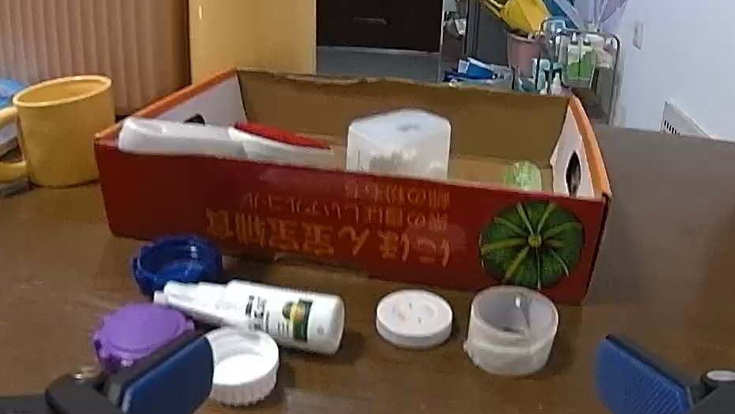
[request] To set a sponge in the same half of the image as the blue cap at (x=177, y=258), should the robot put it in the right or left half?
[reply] Left
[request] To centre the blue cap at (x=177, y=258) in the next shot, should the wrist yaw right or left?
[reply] Left
